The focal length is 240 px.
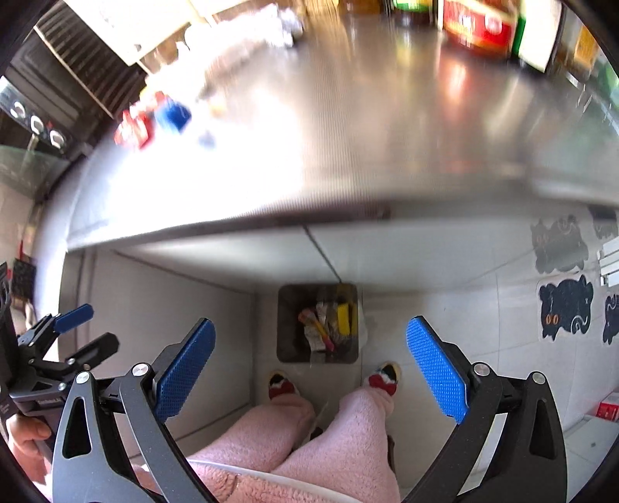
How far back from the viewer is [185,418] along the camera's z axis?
0.45 m

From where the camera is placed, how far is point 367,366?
0.80 metres

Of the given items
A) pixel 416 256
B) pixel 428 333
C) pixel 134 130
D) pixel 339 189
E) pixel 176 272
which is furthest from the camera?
pixel 176 272

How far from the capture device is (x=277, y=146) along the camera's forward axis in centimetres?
14.7

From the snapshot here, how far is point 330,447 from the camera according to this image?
354 mm

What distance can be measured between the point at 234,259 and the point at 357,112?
299 millimetres

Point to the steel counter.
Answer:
(387, 136)

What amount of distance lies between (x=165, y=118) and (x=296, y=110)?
0.10 metres

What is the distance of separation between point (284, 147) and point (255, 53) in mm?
192

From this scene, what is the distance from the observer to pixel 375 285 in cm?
63.4

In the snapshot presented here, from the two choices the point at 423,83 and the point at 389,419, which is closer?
the point at 423,83

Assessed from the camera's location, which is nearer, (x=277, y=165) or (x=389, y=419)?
(x=277, y=165)

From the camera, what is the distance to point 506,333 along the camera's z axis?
26.54 inches

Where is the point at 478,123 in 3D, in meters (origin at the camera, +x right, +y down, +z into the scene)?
(0.120, -0.092, 0.117)

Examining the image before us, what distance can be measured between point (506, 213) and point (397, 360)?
2.634 ft

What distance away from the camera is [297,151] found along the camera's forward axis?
0.465 ft

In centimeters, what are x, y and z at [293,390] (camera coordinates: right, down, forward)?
(-5.9, 50.7, 78.5)

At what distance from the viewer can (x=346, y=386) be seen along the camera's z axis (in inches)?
30.97

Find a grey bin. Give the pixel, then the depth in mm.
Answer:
(286,310), 616 mm
